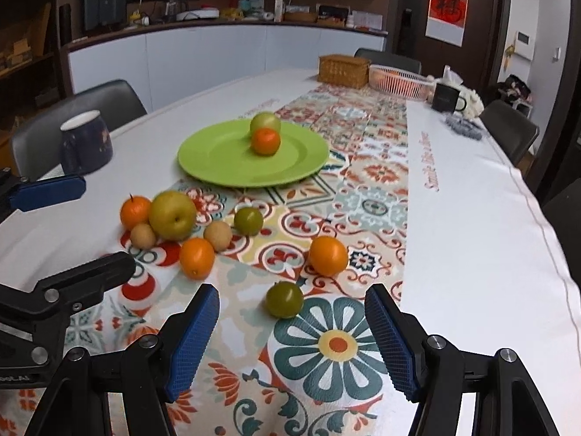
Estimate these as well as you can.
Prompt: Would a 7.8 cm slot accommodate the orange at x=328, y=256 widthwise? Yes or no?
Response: yes

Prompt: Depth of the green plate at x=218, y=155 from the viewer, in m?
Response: Around 0.387 m.

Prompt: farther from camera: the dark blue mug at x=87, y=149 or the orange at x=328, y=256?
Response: Farther: the dark blue mug

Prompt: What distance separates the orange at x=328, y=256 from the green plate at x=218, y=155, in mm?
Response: It comes to 250 mm.

